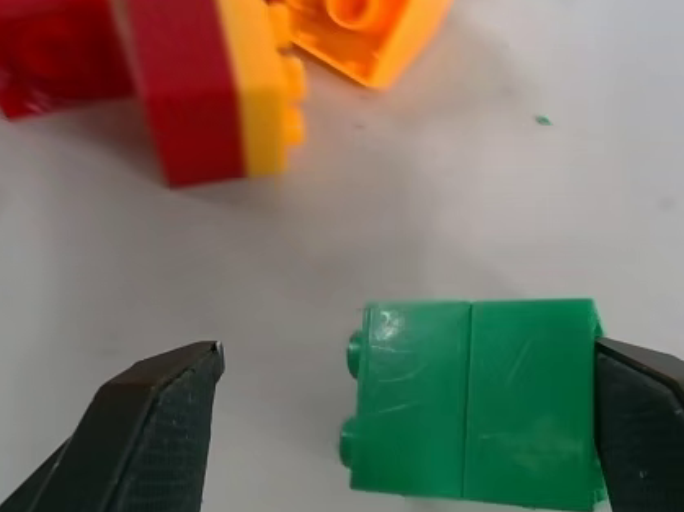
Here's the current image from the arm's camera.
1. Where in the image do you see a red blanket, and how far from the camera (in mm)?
no red blanket in this image
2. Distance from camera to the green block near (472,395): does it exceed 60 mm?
yes
